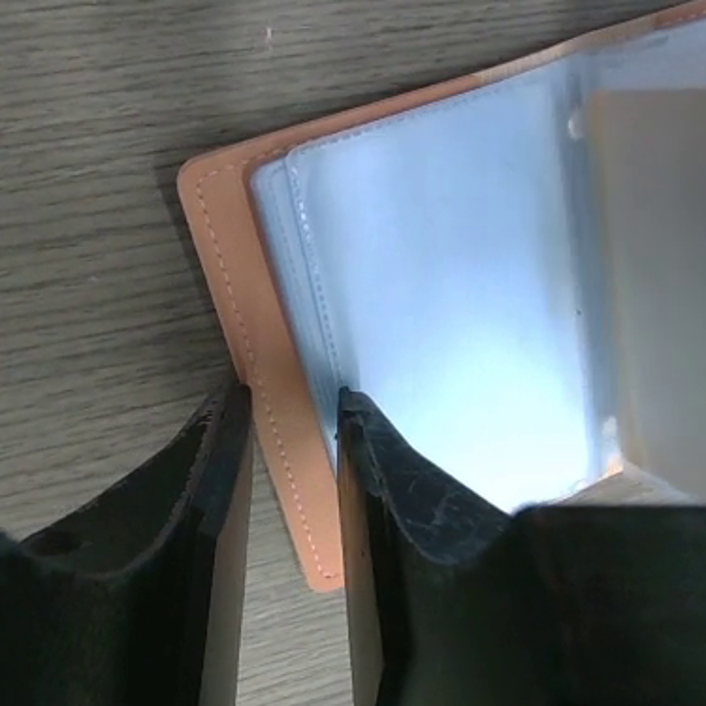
- Listing them right to left as the camera sees them, which should I name first, the wallet or the tan leather?
(A) the tan leather
(B) the wallet
- B
- With the camera's rightward direction counted as positive, is the sideways correction the gripper needs to line up with the wallet positive or negative?
(A) positive
(B) negative
- A
